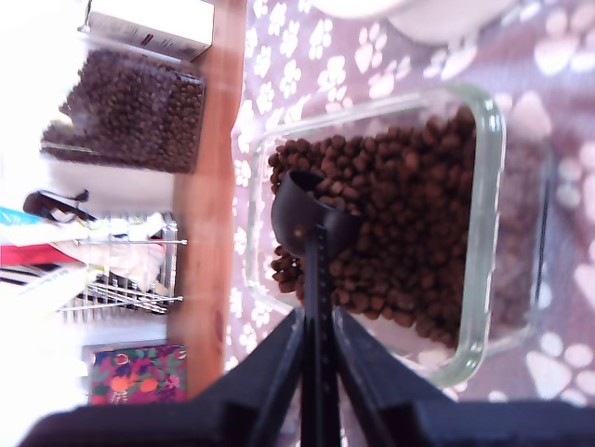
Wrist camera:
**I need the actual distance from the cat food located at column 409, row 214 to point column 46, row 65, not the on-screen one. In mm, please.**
It comes to 589 millimeters.

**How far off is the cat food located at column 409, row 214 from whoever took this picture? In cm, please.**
About 20.0 centimeters from the camera.

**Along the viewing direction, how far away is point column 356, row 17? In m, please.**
The camera is 0.210 meters from point column 356, row 17.

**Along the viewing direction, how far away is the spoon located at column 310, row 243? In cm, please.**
I'd say 17.4 centimeters.

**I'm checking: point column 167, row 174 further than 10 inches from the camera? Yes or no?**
yes

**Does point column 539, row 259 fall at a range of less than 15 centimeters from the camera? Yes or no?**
no

